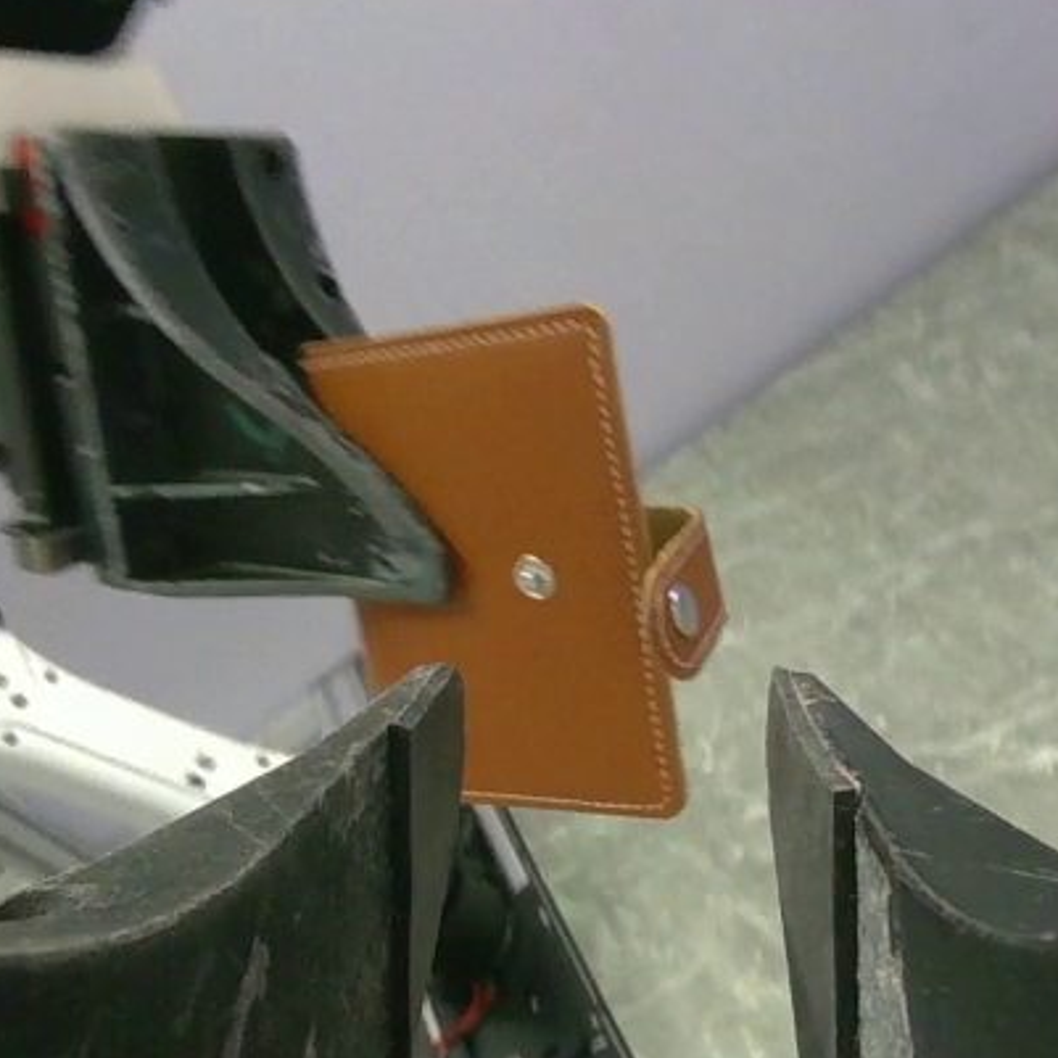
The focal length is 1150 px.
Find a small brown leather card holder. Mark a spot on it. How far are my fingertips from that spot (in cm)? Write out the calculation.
Where the fingertips would meet: at (614, 695), depth ~ 14.9 cm
Small brown leather card holder: at (579, 621), depth ~ 23.0 cm
Forward = object depth - fingertip depth = 23.0 - 14.9 = 8.1 cm
Right of the fingertips ~ -1.0 cm
Down from the fingertips ~ -0.5 cm
Total distance = sqrt(forward**2 + right**2 + down**2) = sqrt(8.1**2 + (-1.0)**2 + (-0.5)**2) = 8.2 cm
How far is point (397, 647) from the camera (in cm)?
25.4
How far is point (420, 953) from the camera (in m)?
0.122
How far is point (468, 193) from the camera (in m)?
0.733
